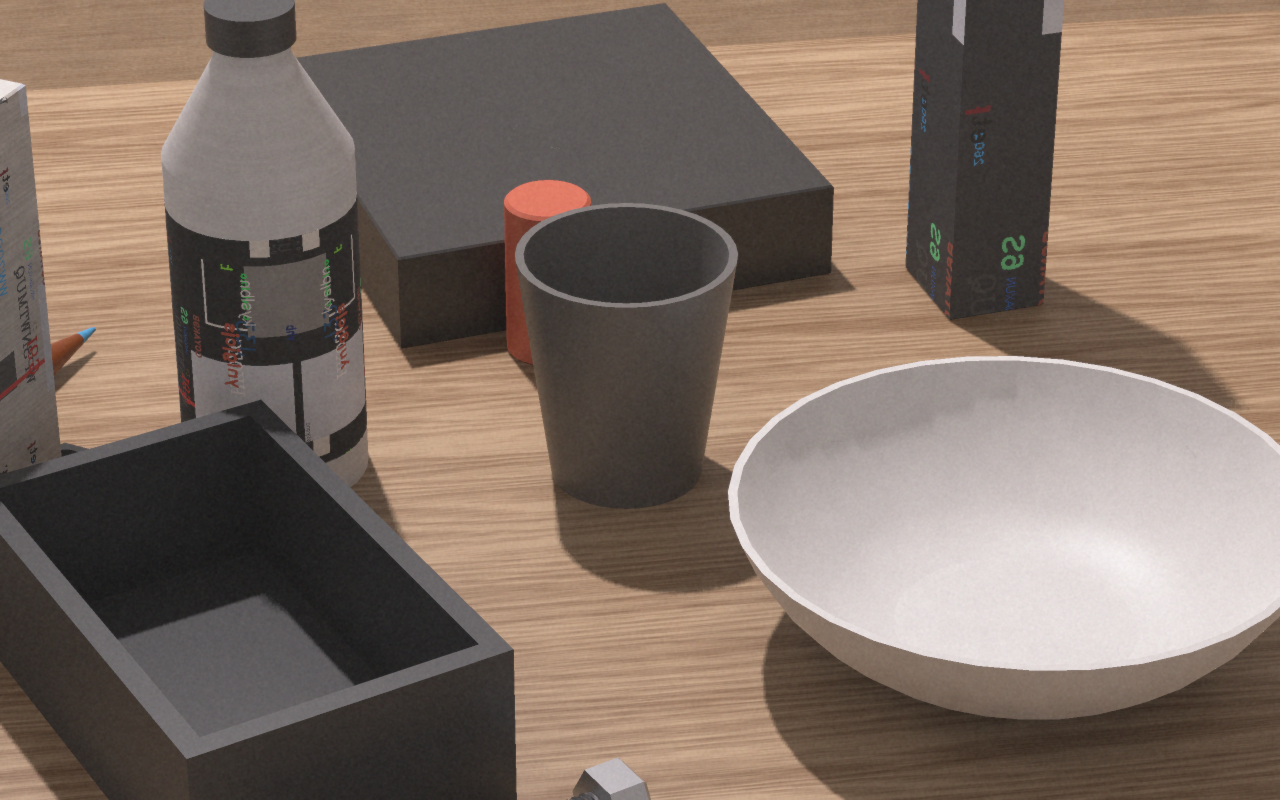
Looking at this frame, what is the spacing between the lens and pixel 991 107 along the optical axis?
1.289 meters

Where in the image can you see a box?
[557, 123]

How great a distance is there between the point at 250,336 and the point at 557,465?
0.119 metres

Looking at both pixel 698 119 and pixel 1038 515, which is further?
pixel 698 119

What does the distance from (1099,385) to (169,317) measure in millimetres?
365

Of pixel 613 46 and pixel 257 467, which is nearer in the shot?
pixel 257 467

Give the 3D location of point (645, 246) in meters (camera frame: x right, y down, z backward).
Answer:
(0.002, -0.054, -1.228)

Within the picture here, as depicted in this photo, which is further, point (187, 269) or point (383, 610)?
point (187, 269)

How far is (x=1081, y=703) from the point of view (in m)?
1.058

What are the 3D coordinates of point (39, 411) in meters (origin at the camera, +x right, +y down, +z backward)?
(-0.203, 0.004, -1.176)

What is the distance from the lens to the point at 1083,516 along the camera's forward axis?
1.188 m

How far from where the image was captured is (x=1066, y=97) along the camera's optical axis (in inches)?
59.13

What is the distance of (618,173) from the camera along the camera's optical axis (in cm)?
135.1

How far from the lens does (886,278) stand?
1360mm

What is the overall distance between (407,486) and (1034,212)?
0.881 feet

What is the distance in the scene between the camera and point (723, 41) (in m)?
3.711

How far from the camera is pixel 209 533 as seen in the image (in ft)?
3.840

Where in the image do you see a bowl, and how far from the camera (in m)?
[1016,532], 1.189 m

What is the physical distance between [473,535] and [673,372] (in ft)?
0.296
